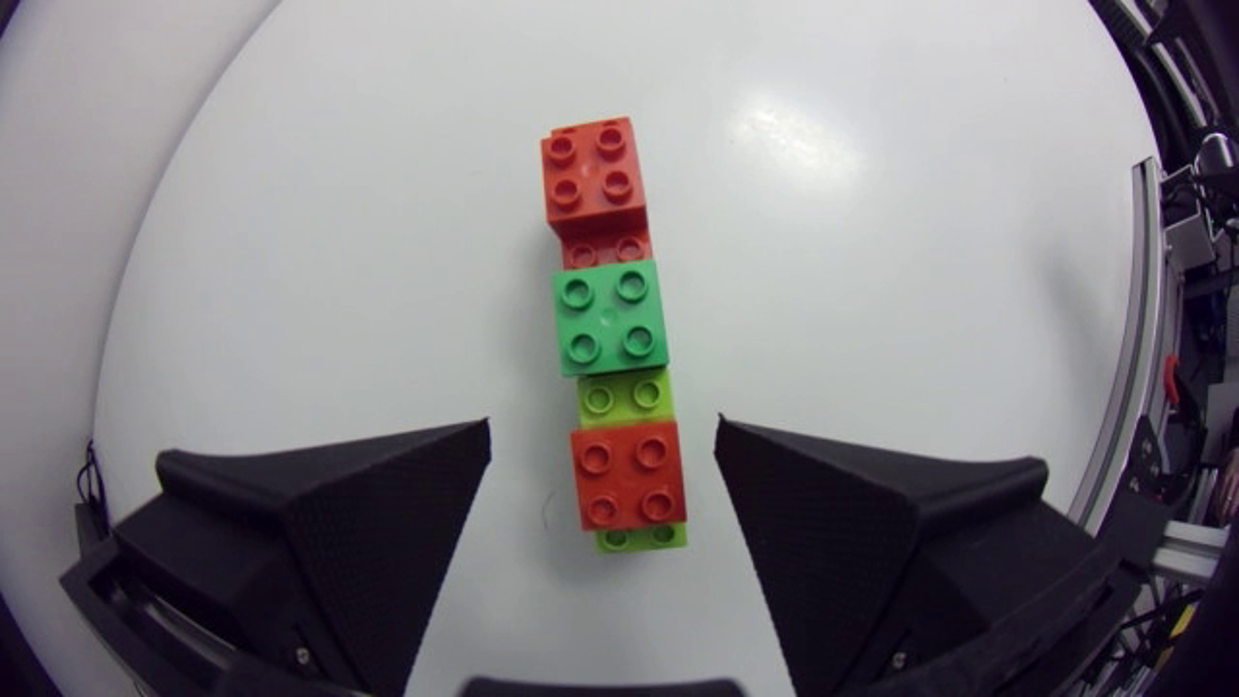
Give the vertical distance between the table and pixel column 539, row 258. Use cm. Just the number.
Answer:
0.0
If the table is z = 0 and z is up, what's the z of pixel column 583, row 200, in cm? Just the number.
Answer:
7.6
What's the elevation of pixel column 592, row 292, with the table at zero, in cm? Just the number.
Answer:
8.0
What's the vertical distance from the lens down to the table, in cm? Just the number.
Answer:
20.2
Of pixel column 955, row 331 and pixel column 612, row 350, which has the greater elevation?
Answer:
pixel column 612, row 350
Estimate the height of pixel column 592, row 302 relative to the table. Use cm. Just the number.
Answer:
7.7
